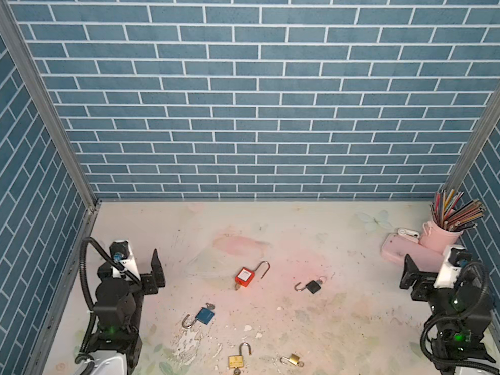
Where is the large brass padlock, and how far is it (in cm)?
(234, 362), 88.4 cm
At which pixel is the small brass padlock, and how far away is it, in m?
(294, 360), 0.892 m
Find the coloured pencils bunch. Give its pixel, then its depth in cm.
(448, 209), 105.9 cm
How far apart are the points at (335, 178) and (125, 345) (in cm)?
83.4
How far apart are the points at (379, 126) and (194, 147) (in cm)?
54.0
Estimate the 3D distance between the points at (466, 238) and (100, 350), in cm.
107.9
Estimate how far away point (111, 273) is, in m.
0.741
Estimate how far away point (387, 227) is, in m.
1.177
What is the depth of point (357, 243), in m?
1.123
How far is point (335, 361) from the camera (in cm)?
90.0
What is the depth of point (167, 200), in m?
1.277
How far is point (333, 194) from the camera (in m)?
1.263
